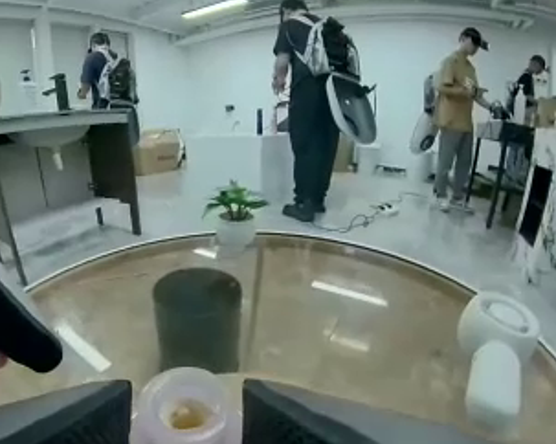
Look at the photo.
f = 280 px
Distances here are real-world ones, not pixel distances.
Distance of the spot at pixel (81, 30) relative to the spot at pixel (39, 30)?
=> That's roughly 89 cm.
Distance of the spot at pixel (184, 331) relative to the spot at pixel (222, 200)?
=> That's roughly 23 cm.
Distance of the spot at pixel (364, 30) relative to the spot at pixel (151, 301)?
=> That's roughly 550 cm.
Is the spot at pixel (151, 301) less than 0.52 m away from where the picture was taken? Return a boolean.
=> true
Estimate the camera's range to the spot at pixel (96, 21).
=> I'd estimate 359 cm.
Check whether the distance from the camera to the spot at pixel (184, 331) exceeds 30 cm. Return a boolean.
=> true
